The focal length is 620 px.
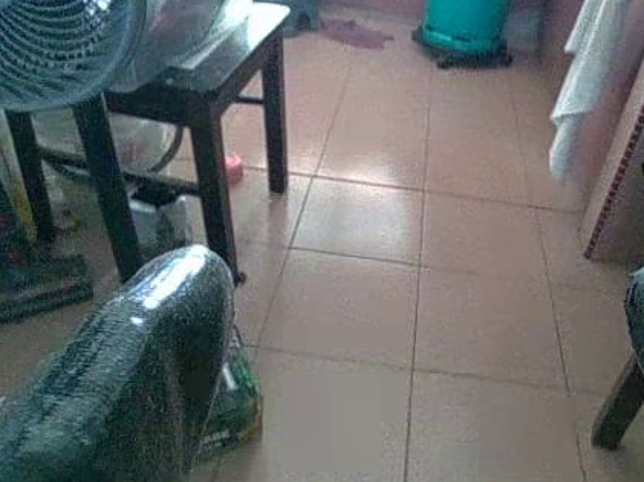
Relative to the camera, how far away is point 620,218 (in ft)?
3.84

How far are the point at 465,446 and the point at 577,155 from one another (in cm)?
76.6

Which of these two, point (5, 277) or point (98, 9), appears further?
point (5, 277)

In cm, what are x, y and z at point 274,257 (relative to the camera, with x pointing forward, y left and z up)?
(123.3, 8.9, -3.3)

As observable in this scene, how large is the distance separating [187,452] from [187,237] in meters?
1.14

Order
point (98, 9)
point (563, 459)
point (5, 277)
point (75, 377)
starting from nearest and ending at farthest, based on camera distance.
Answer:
1. point (75, 377)
2. point (98, 9)
3. point (563, 459)
4. point (5, 277)

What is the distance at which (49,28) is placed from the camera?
0.57 metres

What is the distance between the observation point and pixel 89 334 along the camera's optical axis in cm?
7.1

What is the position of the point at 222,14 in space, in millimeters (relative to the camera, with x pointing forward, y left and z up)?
(1037, 160, 370)

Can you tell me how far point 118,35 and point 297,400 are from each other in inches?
24.27

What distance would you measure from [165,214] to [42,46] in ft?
1.87

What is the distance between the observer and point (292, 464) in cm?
90.8

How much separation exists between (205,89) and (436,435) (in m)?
0.62

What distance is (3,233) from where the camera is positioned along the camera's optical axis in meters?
1.08

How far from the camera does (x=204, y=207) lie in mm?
1043

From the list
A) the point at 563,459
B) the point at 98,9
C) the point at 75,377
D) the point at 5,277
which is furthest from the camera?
the point at 5,277

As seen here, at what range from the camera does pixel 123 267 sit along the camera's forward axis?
0.90 meters

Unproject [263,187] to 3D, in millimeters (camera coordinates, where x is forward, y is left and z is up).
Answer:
(1405, 125, 119)

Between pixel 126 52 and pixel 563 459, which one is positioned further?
pixel 563 459

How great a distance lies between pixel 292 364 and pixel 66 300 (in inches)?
16.27

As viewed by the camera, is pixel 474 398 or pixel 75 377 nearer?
pixel 75 377

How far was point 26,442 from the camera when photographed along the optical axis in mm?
59

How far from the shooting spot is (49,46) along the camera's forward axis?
22.73 inches
